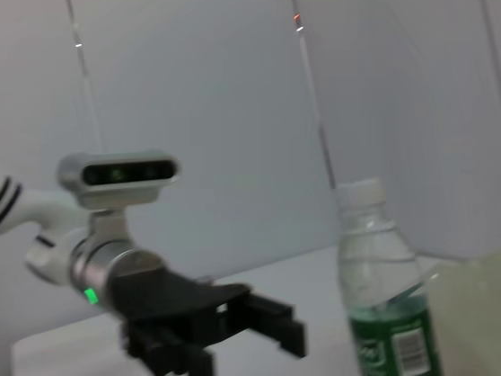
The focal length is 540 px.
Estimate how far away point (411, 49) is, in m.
0.76
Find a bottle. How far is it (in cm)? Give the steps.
Location: (384, 295)
Opposite edges: (342, 290), (421, 273)
Apparent span = √((421 - 342)² + (290 - 273)²) = 81 px
Physical span ≈ 5.8 cm
Depth = focal length × physical span / apparent span = 540 × 5.8 / 81 = 38.7 cm
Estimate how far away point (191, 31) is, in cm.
92.1
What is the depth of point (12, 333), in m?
0.81
